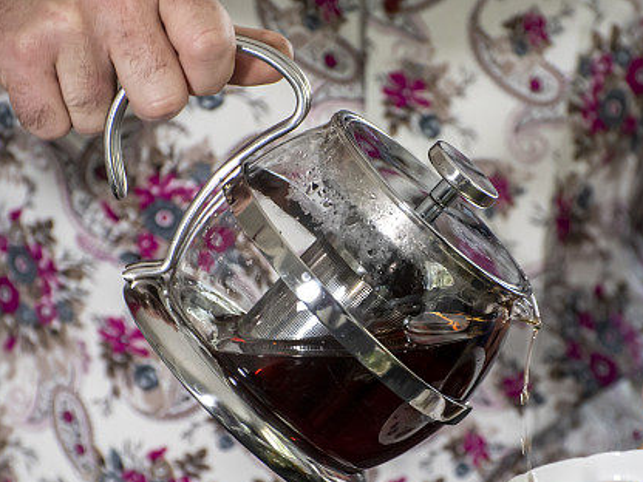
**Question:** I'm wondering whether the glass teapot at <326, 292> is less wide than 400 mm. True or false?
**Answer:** True

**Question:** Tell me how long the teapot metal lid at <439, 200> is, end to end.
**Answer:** About 105 mm

